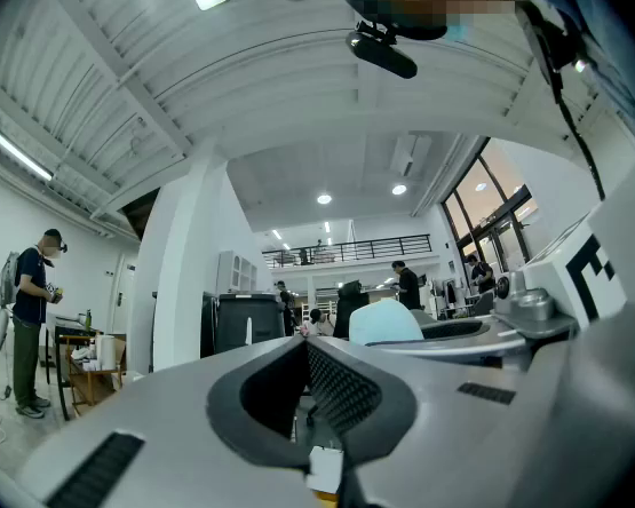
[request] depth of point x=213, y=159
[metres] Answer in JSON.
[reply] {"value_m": 1.28}
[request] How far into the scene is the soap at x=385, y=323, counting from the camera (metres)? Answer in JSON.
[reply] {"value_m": 0.12}
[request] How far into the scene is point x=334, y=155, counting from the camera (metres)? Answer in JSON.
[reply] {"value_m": 5.04}
